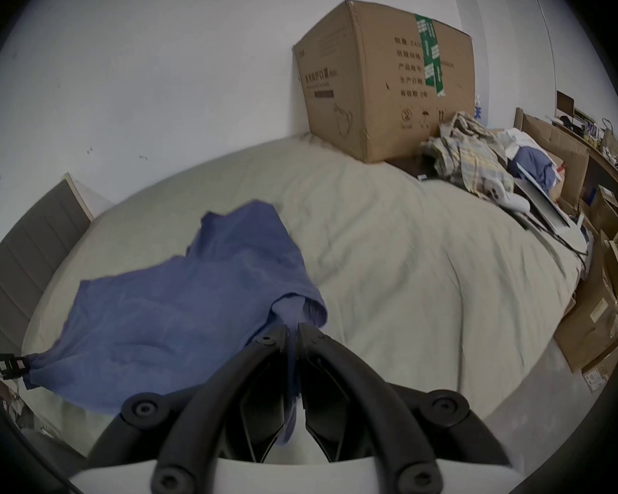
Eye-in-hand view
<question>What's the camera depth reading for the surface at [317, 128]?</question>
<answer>862 mm</answer>
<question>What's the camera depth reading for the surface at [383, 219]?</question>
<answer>355 mm</answer>
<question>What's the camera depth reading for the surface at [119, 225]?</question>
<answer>560 mm</answer>
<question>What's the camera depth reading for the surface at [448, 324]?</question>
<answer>200 mm</answer>
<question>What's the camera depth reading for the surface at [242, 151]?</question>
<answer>903 mm</answer>
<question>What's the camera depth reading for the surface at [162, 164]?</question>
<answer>846 mm</answer>
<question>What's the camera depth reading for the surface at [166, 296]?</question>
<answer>265 mm</answer>
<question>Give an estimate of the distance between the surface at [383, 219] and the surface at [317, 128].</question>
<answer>729 mm</answer>
